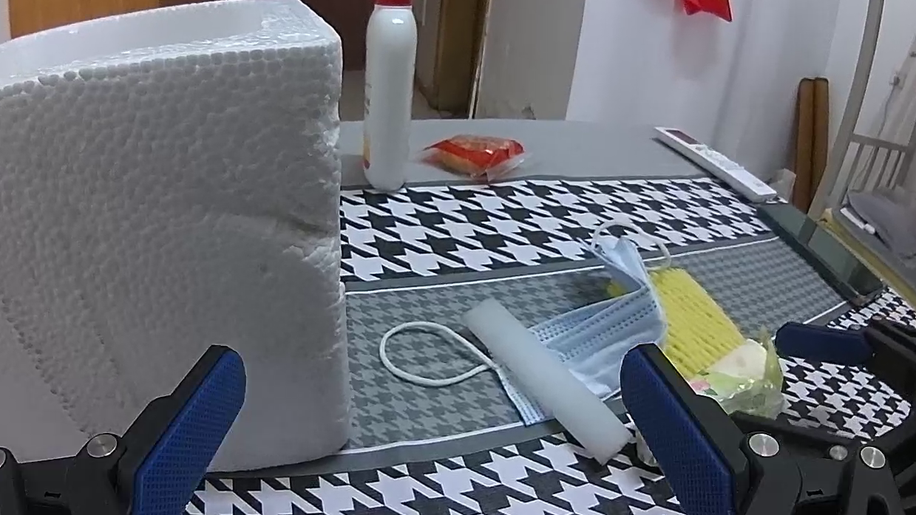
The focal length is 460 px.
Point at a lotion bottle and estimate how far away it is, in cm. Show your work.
Position in the image: (392, 22)
Opposite edges: (365, 64), (414, 65)
Span in pixels = sqrt((414 - 365)^2 + (65 - 64)^2) = 49 px
Physical span ≈ 3.6 cm
Distance from the camera = focal length * physical span / span in pixels = 460 * 3.6 / 49 = 33.8 cm
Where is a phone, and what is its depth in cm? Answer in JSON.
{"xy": [803, 239], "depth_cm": 34.0}
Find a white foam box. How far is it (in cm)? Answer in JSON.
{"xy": [105, 199], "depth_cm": 8.5}
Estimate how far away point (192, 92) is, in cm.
8.3
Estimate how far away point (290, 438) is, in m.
0.152
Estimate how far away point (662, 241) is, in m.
0.338
